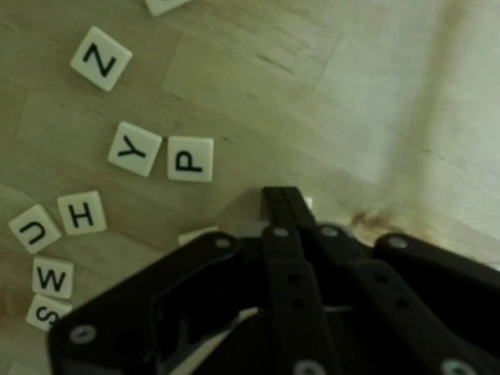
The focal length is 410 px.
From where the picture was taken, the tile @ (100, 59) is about 16 centimeters away.
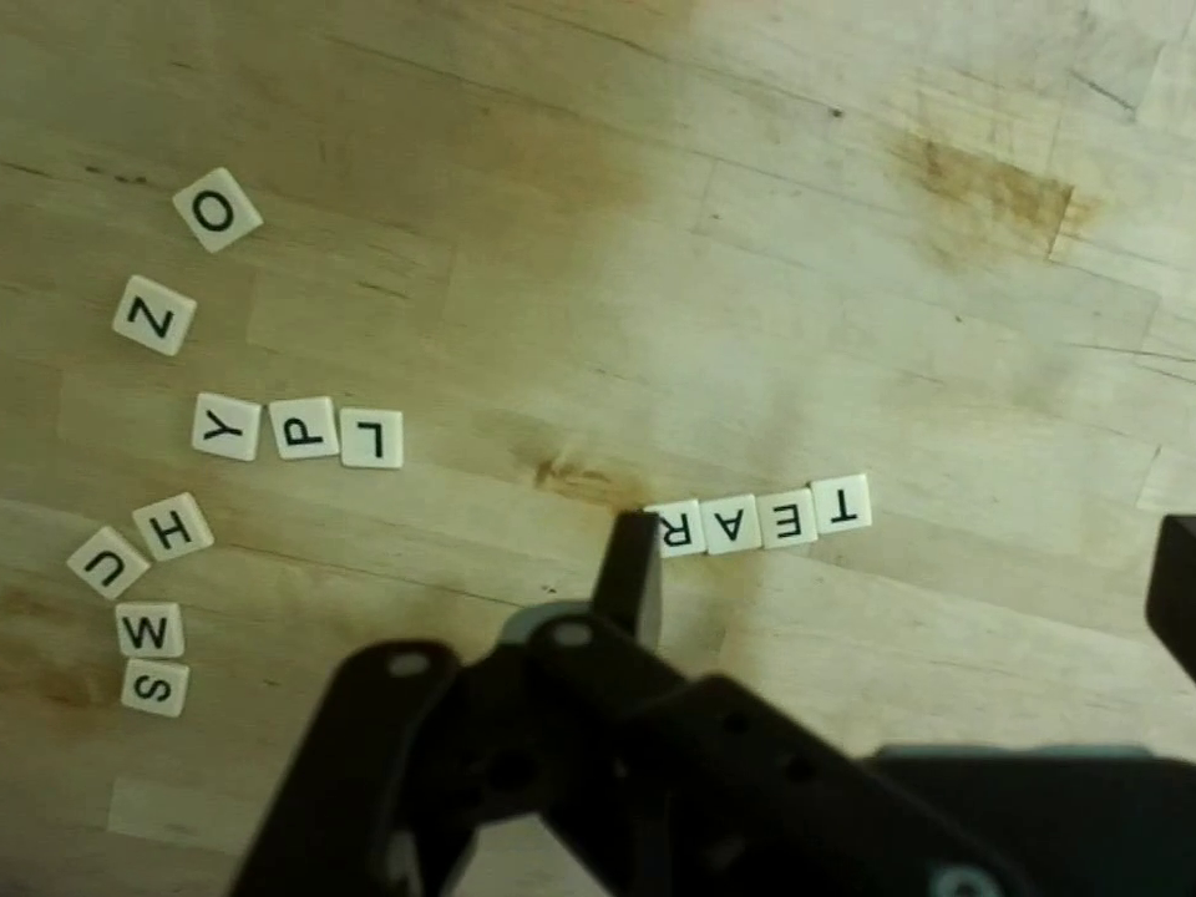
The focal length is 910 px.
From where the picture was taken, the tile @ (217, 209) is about 27 centimeters away.
